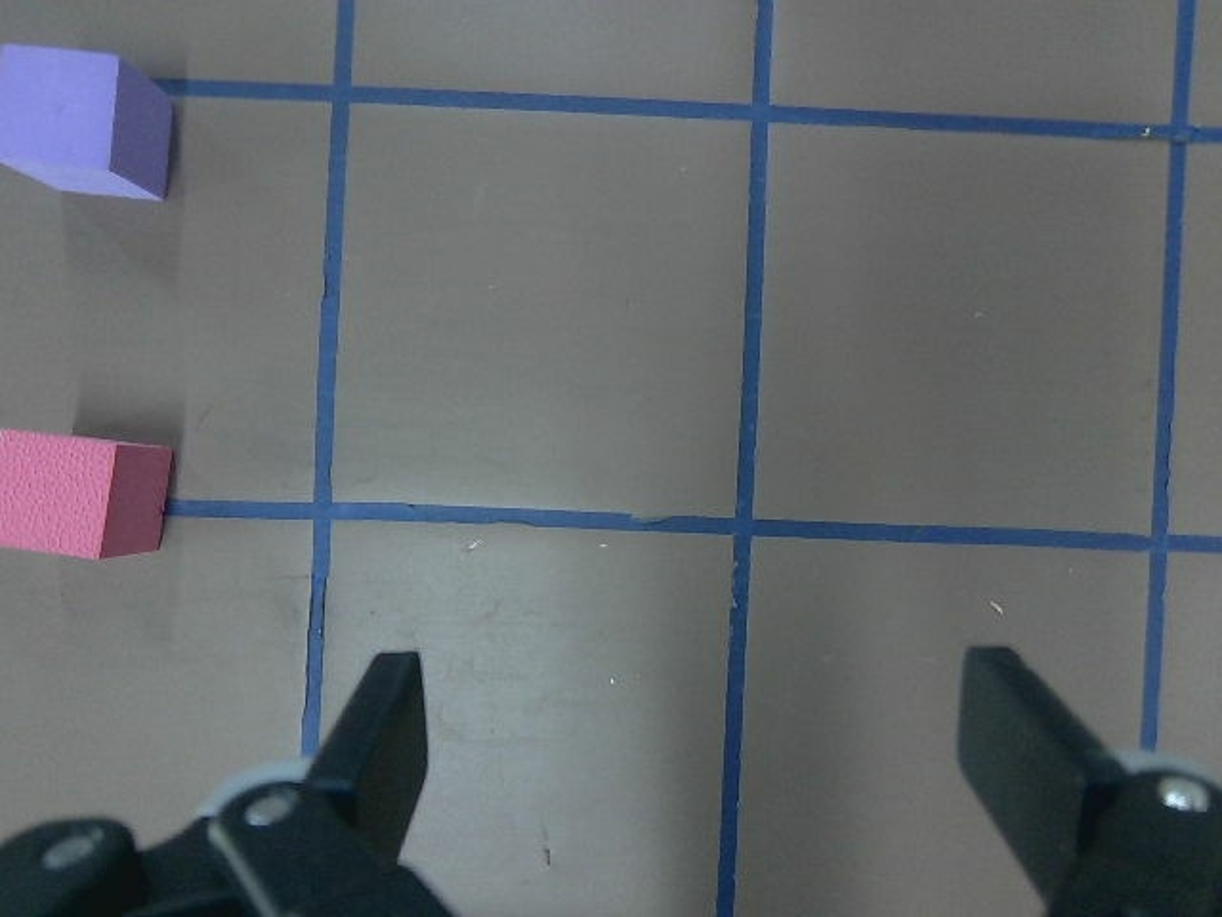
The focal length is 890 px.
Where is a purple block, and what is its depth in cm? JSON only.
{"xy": [86, 119], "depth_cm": 44.9}
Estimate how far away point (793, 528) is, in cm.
51.2
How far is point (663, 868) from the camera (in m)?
0.511
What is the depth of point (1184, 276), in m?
0.514
